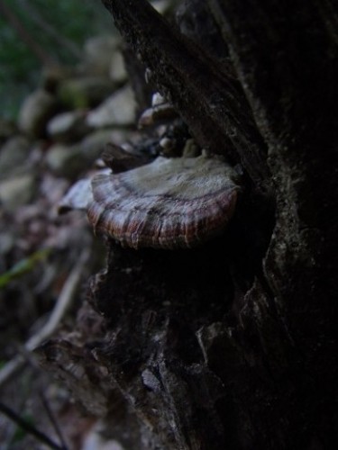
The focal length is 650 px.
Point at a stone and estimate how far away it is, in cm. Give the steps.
Pixel: (85, 91)
Endpoints: (58, 96), (114, 86)
Apparent size = sqrt((114 - 58)^2 + (96 - 86)^2) = 57 px
Actual size: about 10.0 cm
Depth = focal length * actual size / apparent size = 650 * 10.0 / 57 = 114.0 cm
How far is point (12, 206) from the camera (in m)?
0.925
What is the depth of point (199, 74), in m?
0.368
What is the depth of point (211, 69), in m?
0.369
